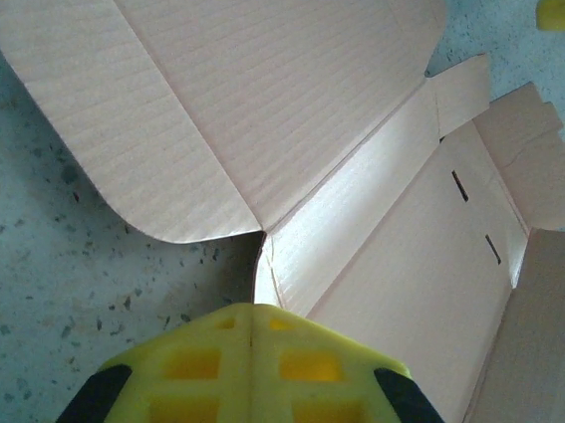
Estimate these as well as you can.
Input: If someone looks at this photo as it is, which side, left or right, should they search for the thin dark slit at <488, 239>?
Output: right
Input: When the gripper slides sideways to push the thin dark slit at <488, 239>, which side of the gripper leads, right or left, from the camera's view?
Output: right
